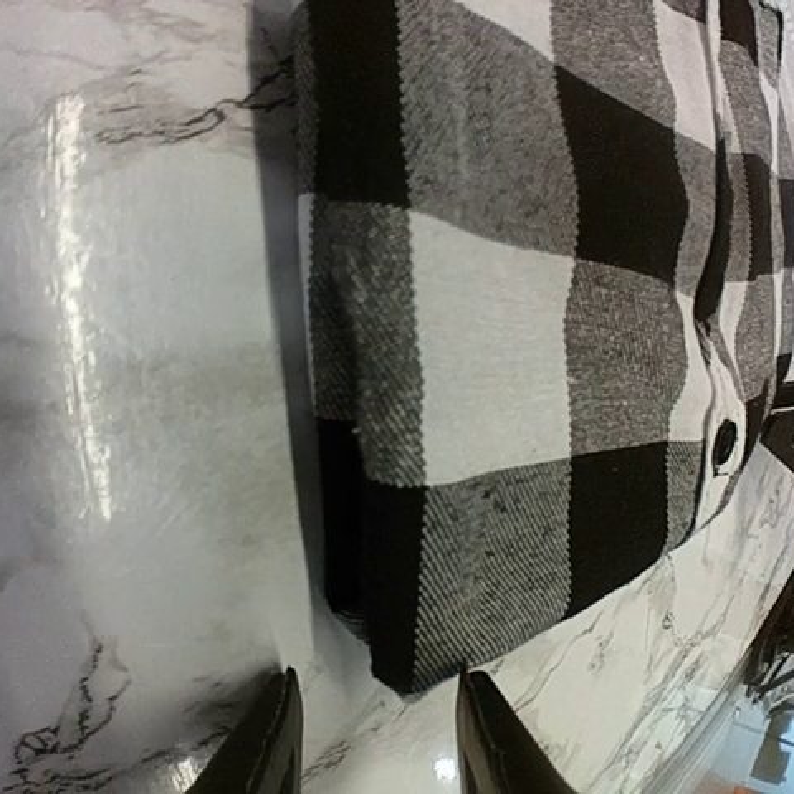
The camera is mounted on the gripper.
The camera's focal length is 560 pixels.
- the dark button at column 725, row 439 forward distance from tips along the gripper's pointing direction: 6.0cm
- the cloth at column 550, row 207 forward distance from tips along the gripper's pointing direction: 3.3cm
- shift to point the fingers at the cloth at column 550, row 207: right by 2.9cm; up by 8.1cm
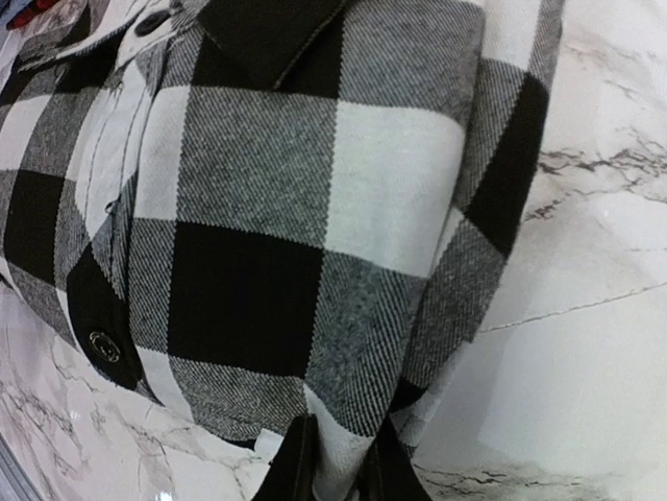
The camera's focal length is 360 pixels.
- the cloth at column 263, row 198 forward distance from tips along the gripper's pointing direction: 1.7cm
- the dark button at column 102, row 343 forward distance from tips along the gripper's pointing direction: 0.7cm
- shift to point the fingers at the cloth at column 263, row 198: left by 1.5cm; up by 6.2cm
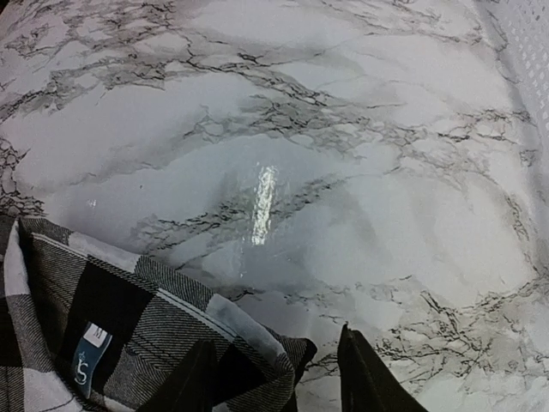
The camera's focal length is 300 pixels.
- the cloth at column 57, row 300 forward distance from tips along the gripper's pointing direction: 2.1cm
